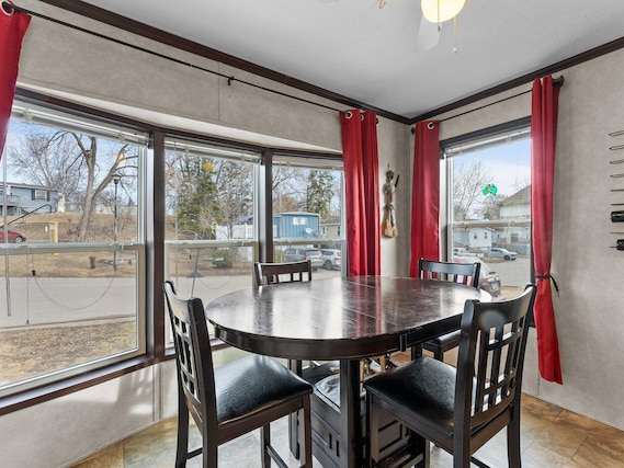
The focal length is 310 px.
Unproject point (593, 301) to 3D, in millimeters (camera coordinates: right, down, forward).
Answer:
(1975, 476, 2163)

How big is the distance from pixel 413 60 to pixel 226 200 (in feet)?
5.94

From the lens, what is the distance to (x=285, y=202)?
113 inches

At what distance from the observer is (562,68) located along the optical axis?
2303mm

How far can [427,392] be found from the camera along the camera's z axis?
1.29 metres

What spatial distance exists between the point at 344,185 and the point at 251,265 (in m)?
1.13

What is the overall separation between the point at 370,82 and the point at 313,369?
7.58ft

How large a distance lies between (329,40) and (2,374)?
272 cm

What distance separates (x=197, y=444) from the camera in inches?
76.2

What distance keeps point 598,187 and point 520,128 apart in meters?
0.76

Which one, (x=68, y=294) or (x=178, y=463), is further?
(x=68, y=294)

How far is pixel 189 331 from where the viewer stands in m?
1.15

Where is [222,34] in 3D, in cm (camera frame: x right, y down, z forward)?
(-58, -128, 201)

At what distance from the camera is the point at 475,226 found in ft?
9.88

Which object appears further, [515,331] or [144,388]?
[144,388]

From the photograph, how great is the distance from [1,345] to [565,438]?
10.9ft

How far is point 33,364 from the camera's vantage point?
176 cm

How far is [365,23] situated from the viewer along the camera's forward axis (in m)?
1.91

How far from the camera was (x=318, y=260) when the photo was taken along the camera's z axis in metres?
3.06

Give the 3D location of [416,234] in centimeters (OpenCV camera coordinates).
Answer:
(108, 0, 322)

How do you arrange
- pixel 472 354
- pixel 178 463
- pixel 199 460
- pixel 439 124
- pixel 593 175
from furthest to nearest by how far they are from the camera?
1. pixel 439 124
2. pixel 593 175
3. pixel 199 460
4. pixel 178 463
5. pixel 472 354

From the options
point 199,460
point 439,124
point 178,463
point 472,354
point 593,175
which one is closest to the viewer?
point 472,354
